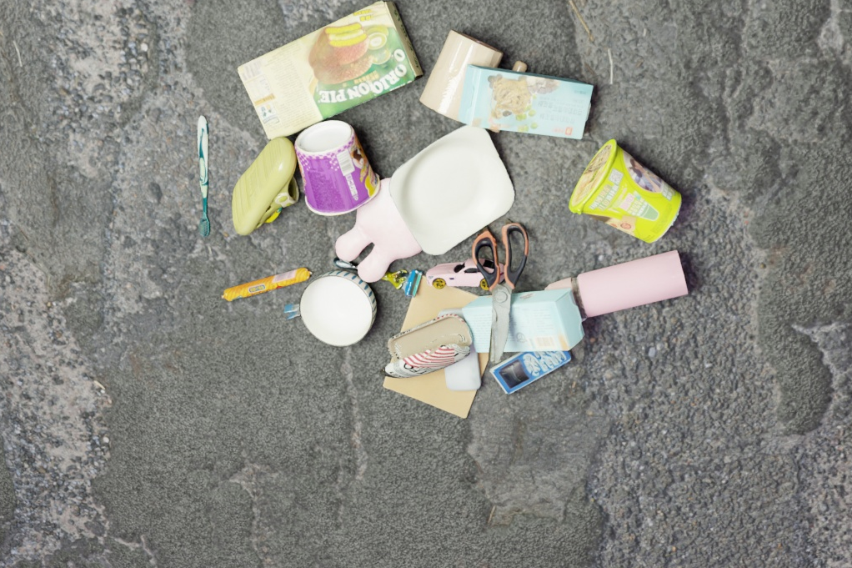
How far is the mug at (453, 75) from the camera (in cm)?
104.9
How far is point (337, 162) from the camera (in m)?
1.03
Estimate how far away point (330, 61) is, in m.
1.05
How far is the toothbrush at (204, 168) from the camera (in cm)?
118.7
